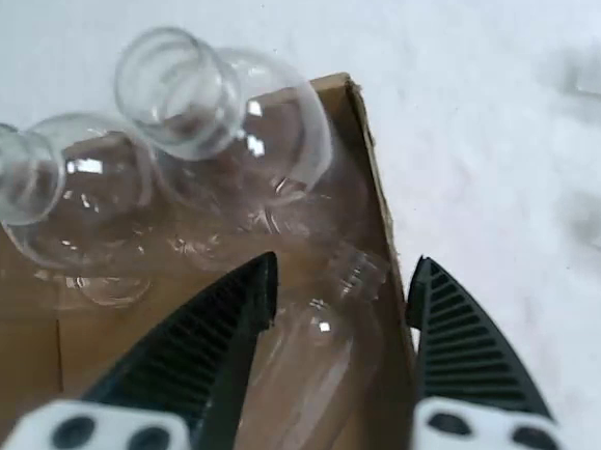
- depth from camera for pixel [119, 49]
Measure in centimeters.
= 24.4
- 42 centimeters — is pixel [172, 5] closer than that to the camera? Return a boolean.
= true
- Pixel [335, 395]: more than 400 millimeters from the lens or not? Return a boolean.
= false
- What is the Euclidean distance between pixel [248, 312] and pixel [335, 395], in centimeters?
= 8.4
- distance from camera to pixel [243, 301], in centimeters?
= 11.8
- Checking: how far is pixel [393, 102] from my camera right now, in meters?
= 0.200
